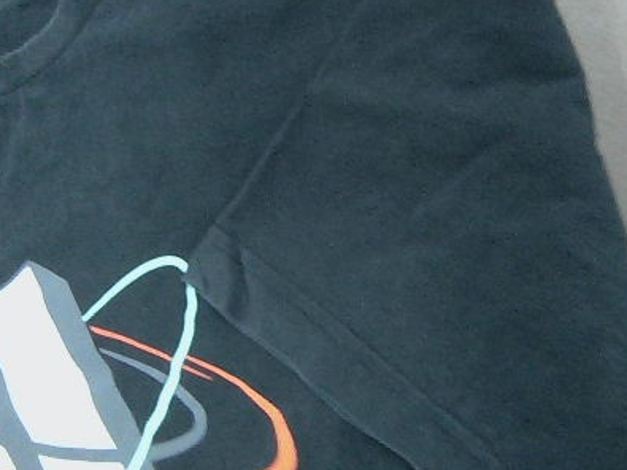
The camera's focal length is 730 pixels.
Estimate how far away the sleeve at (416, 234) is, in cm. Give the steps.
True size ≈ 15.1 cm
Edges: (201, 292), (609, 183)
Apparent size = √((609 - 201)² + (292 - 183)²) = 422 px
Depth = focal length · true size / apparent size = 730 · 15.1 / 422 = 26.1 cm
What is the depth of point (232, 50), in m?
0.293
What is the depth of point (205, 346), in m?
0.283
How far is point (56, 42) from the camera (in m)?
0.320
